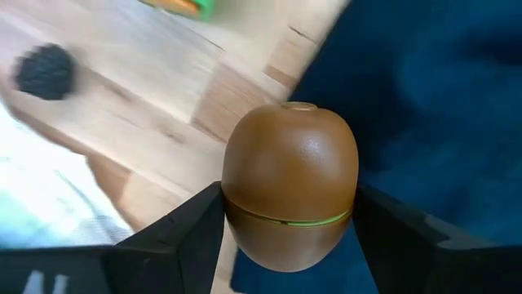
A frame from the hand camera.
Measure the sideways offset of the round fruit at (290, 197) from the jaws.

0.3 cm to the left

